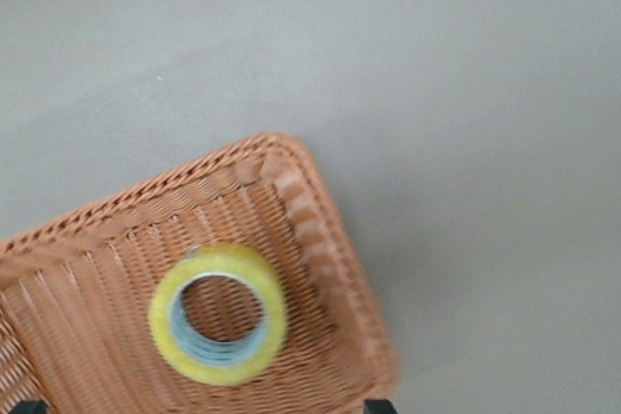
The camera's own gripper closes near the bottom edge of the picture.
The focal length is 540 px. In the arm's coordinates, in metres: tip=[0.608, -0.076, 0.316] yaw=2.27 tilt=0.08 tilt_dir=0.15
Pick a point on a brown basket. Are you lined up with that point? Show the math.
Brown basket: pixel (35, 317)
Going straight down, the gripper lands at: (243, 225)
Offset right in the image ≈ -0.192 m
Offset up in the image ≈ -0.081 m
Image right, in the arm's axes = (cos(yaw), sin(yaw)) = (cos(2.27), sin(2.27)) = (-0.644, 0.765)
Image up, in the arm's axes = (-sin(yaw), cos(yaw)) = (-0.765, -0.644)
Move = offset right × image right + offset up × image up = -0.192 × (-0.644, 0.765) + (-0.081) × (-0.765, -0.644) = (0.186, -0.095) m
Target = tip + move = (0.608, -0.076) + (0.186, -0.095) = (0.794, -0.171) m
Length of the move = √(0.186² + (-0.095)²) = 0.209 m
Lined up (within 0.02 m)? 0.209 ≥ 0.02, so no
